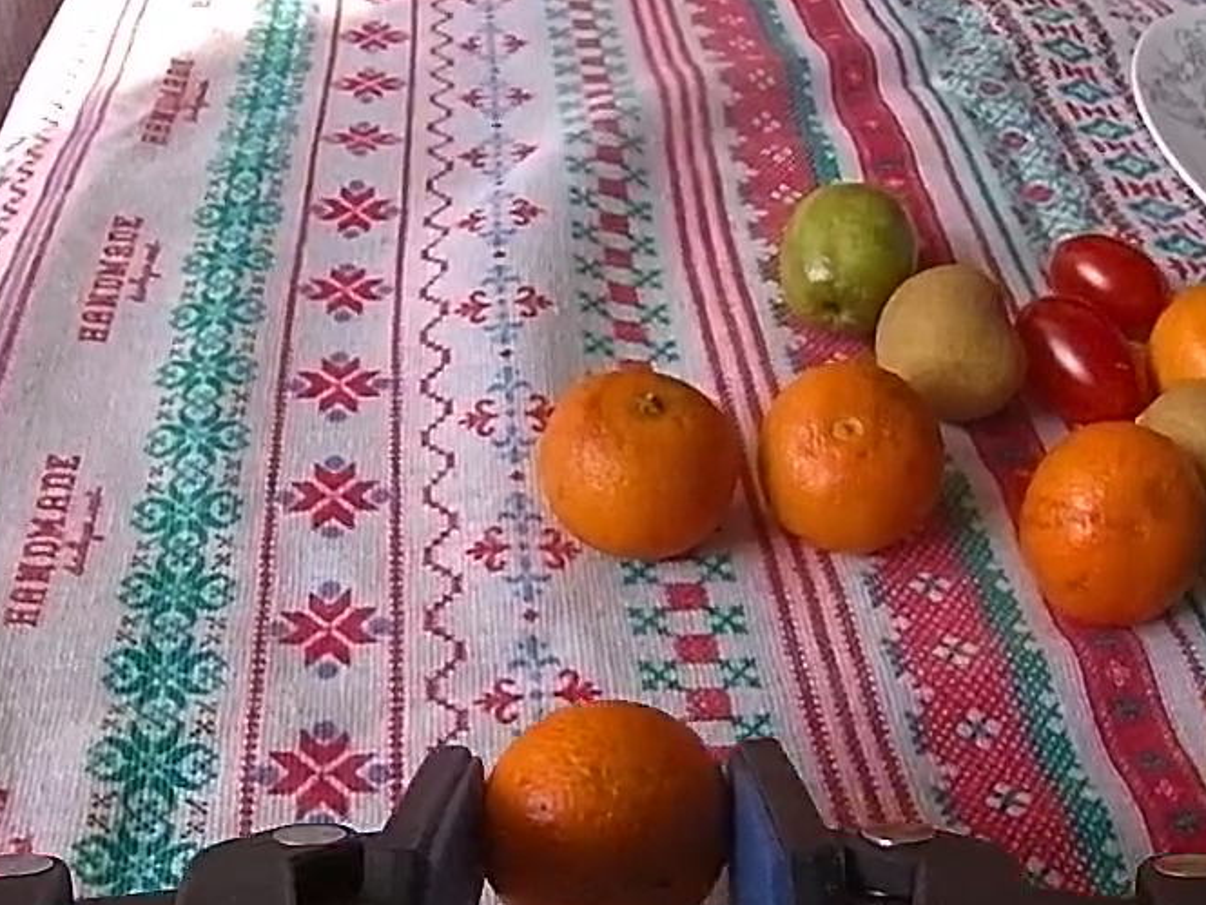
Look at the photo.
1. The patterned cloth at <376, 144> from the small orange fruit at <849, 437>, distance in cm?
About 14.8 cm apart.
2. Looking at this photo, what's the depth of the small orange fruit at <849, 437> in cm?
About 21.4 cm from the camera.
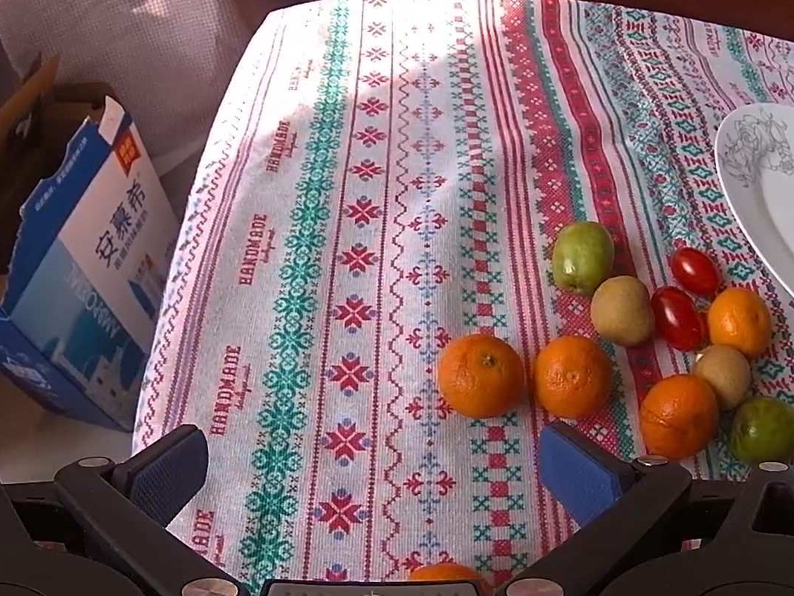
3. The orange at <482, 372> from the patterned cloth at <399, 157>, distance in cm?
About 14.1 cm apart.
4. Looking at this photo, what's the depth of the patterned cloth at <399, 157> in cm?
About 28.8 cm from the camera.
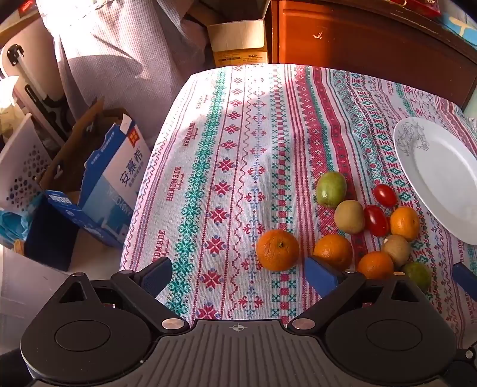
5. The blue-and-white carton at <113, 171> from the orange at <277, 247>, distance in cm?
About 38.4 cm apart.
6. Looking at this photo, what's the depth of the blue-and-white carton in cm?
About 39.5 cm from the camera.
